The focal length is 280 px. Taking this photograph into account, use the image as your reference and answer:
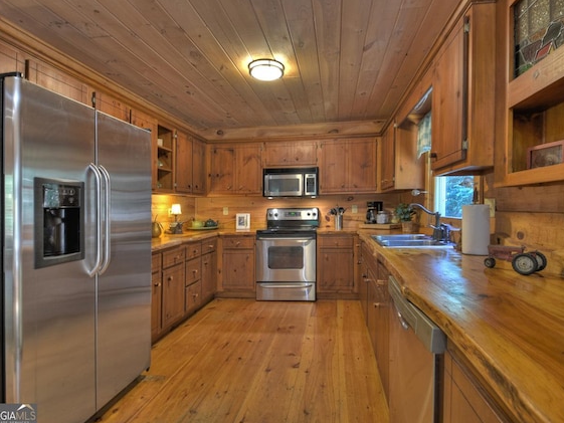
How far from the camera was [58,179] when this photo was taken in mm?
1376

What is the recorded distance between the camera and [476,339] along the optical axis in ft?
1.95

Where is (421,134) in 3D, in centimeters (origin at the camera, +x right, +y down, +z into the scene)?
(126, -69, 249)

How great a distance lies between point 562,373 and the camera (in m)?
0.47

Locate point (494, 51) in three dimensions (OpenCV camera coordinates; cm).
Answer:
(102, -77, 132)

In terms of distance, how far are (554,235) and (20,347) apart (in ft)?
7.50

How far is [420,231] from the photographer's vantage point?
294 cm

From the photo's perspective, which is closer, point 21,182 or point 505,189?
point 21,182

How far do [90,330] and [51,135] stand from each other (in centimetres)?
100

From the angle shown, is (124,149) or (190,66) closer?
(124,149)

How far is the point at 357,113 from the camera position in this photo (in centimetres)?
345

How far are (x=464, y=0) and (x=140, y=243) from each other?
2.31 metres

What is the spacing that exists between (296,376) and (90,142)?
1943 mm

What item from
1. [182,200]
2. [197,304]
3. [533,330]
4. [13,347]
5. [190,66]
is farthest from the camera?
[182,200]

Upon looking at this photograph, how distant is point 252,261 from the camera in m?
3.74

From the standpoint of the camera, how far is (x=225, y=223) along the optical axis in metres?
4.38

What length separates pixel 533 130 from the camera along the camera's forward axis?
1.22 metres

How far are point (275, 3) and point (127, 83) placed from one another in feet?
5.72

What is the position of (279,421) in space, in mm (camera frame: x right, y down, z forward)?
(-8, 1171, 1589)

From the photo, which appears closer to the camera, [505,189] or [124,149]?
[505,189]

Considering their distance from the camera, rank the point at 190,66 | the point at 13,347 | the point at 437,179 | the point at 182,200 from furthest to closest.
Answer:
the point at 182,200
the point at 437,179
the point at 190,66
the point at 13,347

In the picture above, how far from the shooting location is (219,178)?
13.6 feet

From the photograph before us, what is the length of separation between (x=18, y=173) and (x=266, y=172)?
2905mm
